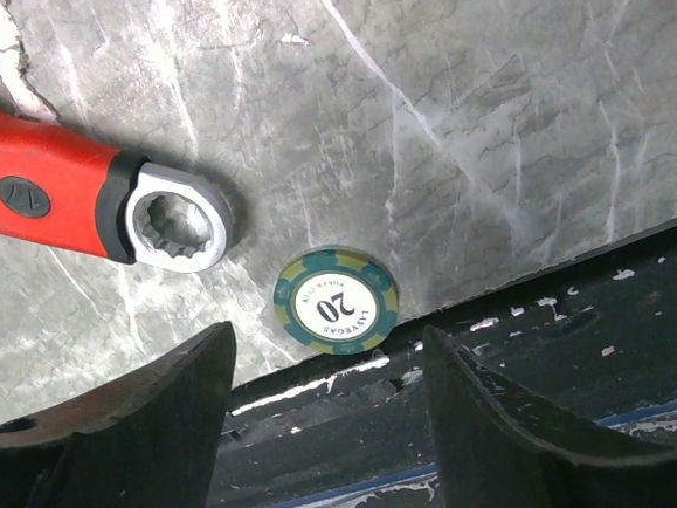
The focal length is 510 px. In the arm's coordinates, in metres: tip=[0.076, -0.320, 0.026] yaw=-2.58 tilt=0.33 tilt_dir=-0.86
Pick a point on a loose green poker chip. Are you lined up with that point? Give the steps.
Loose green poker chip: pixel (336, 300)
Going straight down, the gripper lands at: (331, 303)
Gap right in the image ≈ 0.001 m
Gap up in the image ≈ 0.002 m
Image right, in the arm's axes = (cos(yaw), sin(yaw)) = (cos(-2.58), sin(-2.58)) = (-0.846, -0.533)
Image up, in the arm's axes = (-sin(yaw), cos(yaw)) = (0.533, -0.846)
Move = gap right · image right + gap up · image up = 0.001 · (-0.846, -0.533) + 0.002 · (0.533, -0.846) = (0.000, -0.002) m
Goal = tip + move = (0.076, -0.320) + (0.000, -0.002) = (0.076, -0.322) m
Distance to move = √(0.000² + (-0.002)²) = 0.002 m
Lined up (within 0.02 m)? 0.002 < 0.02, so yes
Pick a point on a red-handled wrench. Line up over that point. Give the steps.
Red-handled wrench: pixel (4, 186)
Going straight down, the gripper lands at: (331, 303)
Gap right in the image ≈ -0.087 m
Gap up in the image ≈ 0.043 m
Image right, in the arm's axes = (cos(yaw), sin(yaw)) = (cos(-2.58), sin(-2.58)) = (-0.846, -0.533)
Image up, in the arm's axes = (-sin(yaw), cos(yaw)) = (0.533, -0.846)
Move = gap right · image right + gap up · image up = -0.087 · (-0.846, -0.533) + 0.043 · (0.533, -0.846) = (0.097, 0.010) m
Goal = tip + move = (0.076, -0.320) + (0.097, 0.010) = (0.173, -0.310) m
Distance to move = √(0.097² + 0.010²) = 0.098 m
Lined up already (within 0.02 m)? 0.098 ≥ 0.02, so no
